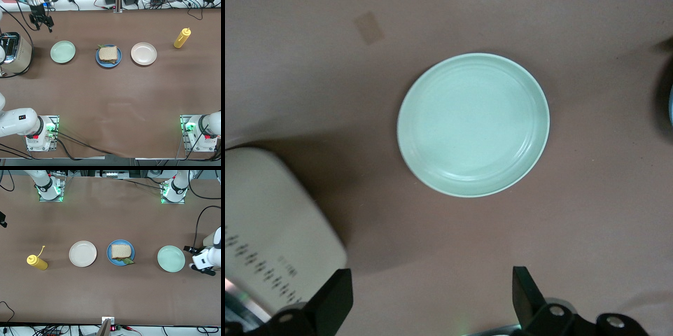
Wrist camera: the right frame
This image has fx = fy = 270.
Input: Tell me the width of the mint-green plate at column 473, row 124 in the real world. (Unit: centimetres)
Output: roughly 20.3 cm
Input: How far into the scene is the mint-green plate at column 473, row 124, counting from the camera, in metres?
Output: Looks like 0.369 m.
